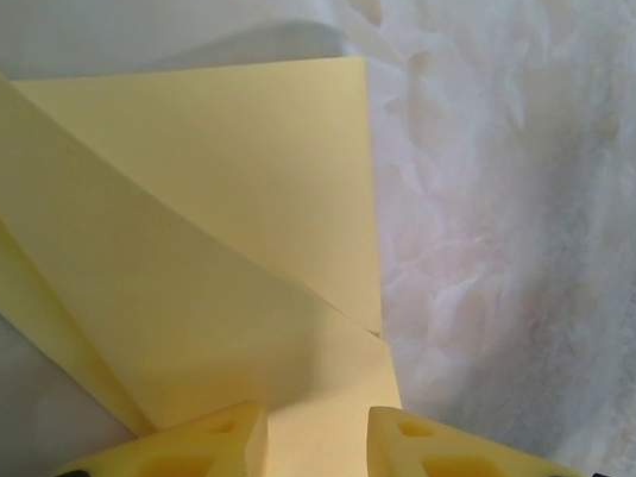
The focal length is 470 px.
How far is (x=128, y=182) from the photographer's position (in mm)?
70

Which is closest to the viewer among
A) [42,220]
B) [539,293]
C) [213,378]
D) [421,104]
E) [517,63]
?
[42,220]

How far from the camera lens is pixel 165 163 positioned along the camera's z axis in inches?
2.89

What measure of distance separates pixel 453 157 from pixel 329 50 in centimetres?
5.0

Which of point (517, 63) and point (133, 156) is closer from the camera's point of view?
point (133, 156)

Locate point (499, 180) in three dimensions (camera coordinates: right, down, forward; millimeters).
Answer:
(55, -18, 143)

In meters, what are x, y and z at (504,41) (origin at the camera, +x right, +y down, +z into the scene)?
(0.053, -0.056, 0.133)

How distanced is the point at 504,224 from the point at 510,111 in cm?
3.5

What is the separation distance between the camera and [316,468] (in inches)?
4.17

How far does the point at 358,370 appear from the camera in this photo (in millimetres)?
110

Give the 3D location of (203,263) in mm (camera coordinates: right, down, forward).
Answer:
(-19, 4, 80)

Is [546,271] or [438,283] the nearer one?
[438,283]

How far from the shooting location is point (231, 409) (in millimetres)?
85

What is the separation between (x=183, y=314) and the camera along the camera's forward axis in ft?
0.26

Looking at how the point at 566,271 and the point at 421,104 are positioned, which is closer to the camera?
the point at 421,104

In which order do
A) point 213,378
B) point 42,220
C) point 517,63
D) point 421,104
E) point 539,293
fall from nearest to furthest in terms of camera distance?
point 42,220 < point 213,378 < point 421,104 < point 517,63 < point 539,293

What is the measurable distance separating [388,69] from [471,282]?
2.78 inches

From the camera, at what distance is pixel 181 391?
0.08m

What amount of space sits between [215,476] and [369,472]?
0.04 metres

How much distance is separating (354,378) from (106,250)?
65mm

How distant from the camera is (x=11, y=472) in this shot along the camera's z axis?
6.6cm

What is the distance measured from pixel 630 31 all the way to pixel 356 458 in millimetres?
198

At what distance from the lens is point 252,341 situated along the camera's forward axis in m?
0.09
